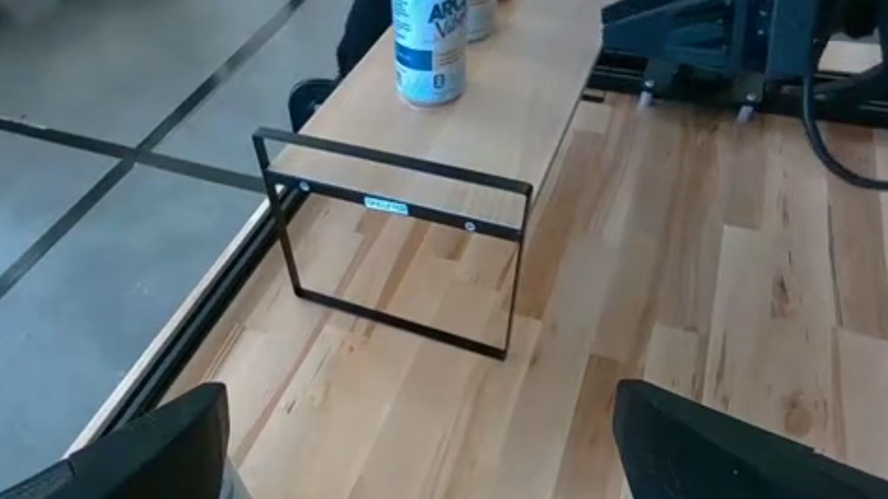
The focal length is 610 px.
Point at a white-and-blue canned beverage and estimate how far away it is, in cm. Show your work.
Location: (436, 90)
Edge pixels: (395, 36), (466, 36)
Span in the image = 466 − 395 = 71 px
Physical span ≈ 5.3 cm
Depth = focal length × physical span ÷ span in the image = 610 × 5.3 ÷ 71 = 45.5 cm
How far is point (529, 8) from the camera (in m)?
0.579
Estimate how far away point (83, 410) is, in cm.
153.4
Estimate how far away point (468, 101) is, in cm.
48.9
